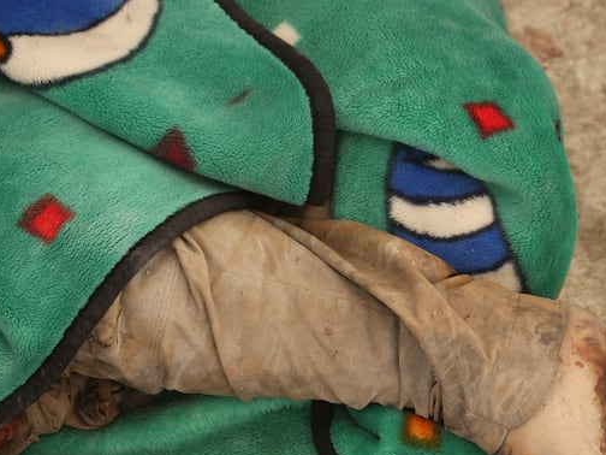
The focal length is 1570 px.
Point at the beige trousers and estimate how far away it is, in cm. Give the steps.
Location: (315, 330)
Edge pixels: (99, 323), (560, 337)
Size in pixels = √((560 - 99)² + (337 - 323)²) = 461 px
True size ≈ 35.0 cm
Depth = focal length · true size / size in pixels = 1570 · 35.0 / 461 = 119.2 cm
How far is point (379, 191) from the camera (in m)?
1.249
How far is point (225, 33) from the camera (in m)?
1.234
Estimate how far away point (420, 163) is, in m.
1.242
